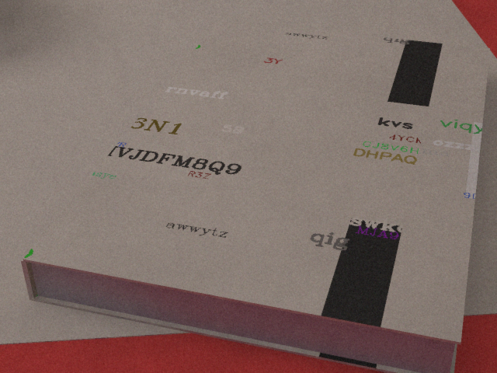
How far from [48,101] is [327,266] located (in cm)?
20.8

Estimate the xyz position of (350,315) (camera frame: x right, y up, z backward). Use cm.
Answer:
(3.3, -4.1, -25.3)

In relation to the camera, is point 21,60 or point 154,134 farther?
point 21,60

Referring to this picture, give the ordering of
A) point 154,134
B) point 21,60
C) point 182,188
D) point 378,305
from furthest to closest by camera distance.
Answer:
point 21,60, point 154,134, point 182,188, point 378,305

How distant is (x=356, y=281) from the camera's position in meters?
0.267

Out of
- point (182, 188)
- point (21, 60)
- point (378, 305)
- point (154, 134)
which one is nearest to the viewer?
point (378, 305)

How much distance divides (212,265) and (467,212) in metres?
0.099

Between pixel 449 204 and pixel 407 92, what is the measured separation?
0.092 m

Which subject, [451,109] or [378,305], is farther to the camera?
[451,109]

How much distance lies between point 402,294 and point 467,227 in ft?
0.153

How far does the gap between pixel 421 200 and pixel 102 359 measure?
13.3 centimetres

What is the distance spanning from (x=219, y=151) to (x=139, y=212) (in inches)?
2.06

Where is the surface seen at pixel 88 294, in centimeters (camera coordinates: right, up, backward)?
(-5.7, -3.8, -28.2)

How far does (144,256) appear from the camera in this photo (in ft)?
0.916

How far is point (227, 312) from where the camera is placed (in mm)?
268

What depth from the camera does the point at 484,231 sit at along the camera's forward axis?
0.321 m

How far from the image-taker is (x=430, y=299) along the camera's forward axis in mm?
259

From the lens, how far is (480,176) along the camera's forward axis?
35.3 cm

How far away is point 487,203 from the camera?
33.6 centimetres

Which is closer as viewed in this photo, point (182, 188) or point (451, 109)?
point (182, 188)

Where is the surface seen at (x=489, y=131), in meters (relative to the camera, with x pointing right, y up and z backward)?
(0.117, 0.027, -0.385)

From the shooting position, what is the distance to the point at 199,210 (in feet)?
0.989

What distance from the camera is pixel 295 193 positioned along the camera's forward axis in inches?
12.20
